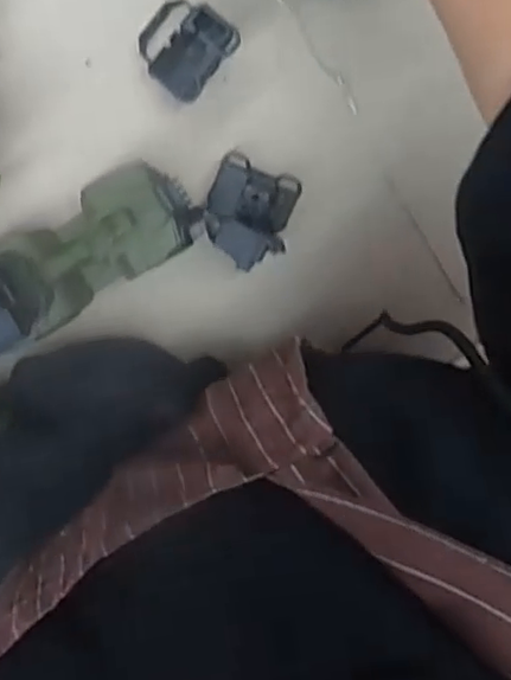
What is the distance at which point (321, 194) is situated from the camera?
2.031 feet

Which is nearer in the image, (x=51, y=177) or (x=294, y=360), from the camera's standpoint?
(x=294, y=360)

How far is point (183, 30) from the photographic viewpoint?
589 millimetres

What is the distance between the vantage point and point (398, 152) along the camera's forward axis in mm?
598

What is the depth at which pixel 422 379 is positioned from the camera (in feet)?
0.930

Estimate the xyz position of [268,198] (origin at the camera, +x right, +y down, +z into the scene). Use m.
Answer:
(0.010, -0.111, 0.586)

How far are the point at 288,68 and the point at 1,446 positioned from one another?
0.392 m

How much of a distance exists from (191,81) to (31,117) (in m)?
0.148

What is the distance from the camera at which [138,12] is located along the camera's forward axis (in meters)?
0.617

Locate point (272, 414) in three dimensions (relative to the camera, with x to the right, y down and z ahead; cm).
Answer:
(0.6, 2.9, 28.9)

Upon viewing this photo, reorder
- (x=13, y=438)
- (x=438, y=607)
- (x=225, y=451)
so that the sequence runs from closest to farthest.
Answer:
(x=438, y=607) → (x=225, y=451) → (x=13, y=438)

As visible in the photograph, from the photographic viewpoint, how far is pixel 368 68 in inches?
23.88

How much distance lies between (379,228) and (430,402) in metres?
0.358

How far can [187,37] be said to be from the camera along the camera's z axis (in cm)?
59.0

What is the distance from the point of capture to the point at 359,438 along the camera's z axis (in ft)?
0.873

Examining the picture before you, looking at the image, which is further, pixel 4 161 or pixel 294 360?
pixel 4 161

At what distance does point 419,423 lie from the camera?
26.0 centimetres

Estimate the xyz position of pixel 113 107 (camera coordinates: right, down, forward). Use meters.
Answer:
(-0.122, -0.199, 0.633)

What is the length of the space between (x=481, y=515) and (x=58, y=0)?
570 mm

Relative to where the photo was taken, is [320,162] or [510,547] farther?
[320,162]

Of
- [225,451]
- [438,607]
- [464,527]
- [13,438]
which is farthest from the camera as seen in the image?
[13,438]

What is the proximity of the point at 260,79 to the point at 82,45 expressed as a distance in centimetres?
15.2

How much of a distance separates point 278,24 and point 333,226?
175mm
